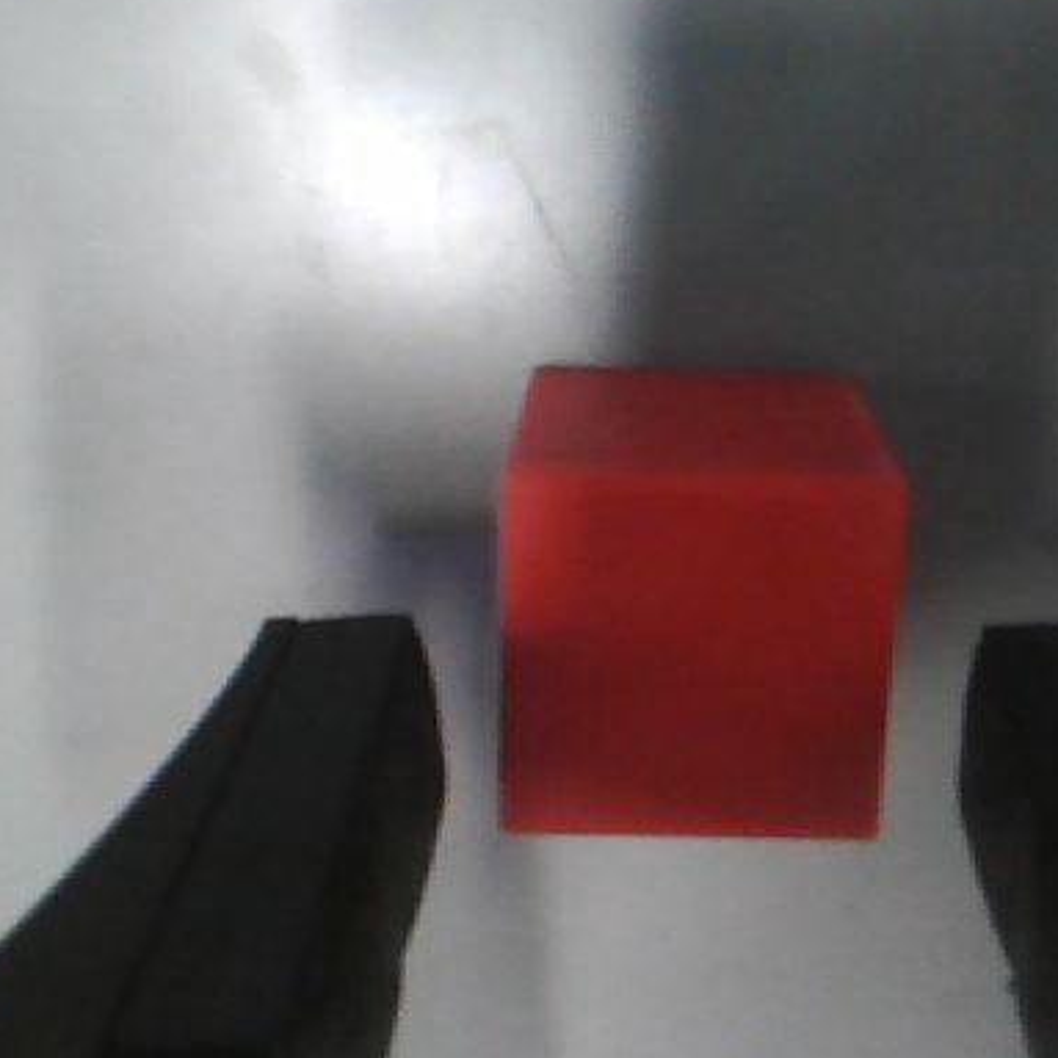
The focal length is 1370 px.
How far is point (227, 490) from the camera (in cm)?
15.4
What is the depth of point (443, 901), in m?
0.169
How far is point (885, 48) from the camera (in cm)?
14.1
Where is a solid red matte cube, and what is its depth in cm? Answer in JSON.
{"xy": [697, 523], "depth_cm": 11.7}
